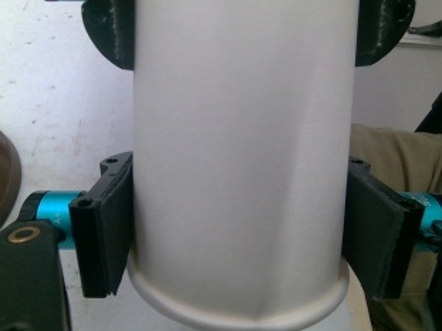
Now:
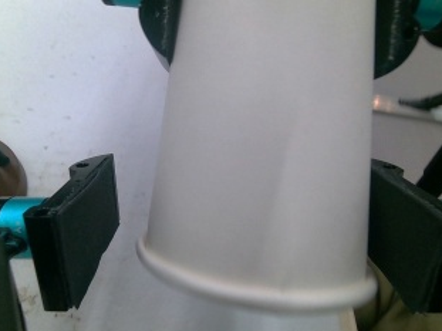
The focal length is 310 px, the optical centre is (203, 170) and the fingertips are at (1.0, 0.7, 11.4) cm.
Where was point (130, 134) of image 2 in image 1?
[118, 99]
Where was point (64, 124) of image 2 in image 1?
[50, 94]
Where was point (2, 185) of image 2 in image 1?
out of view
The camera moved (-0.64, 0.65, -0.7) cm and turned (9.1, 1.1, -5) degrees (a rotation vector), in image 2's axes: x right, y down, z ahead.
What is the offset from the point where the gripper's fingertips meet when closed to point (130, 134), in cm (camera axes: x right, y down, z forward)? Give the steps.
Match in image 1: (118, 99)
Lens distortion: small, but the shift is too small to rely on once the turn is undone
Depth ≈ 23.8 cm
Right of the camera = (x − centre x) × depth ÷ focal length = (130 − 203) × 23.8 ÷ 310 = -5.6 cm
Down from the camera = (y − centre y) × depth ÷ focal length = (134 − 170) × 23.8 ÷ 310 = -2.8 cm
From the fingertips = (right, down, depth) − fingertips = (-5.6, -2.8, 23.8) − (1.0, 0.7, 11.4) = (-6.6, -3.5, 12.4) cm
Between the fingers? no
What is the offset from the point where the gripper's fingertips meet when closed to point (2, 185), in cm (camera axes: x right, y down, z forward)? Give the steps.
Match in image 1: out of view, so can't triangulate
Depth ≈ 19.2 cm
Right of the camera ≈ -12.6 cm
Down from the camera ≈ 0.9 cm
From the fingertips = (right, down, depth) − fingertips = (-12.6, 0.9, 19.2) − (1.0, 0.7, 11.4) = (-13.6, 0.2, 7.8) cm
Between the fingers? no
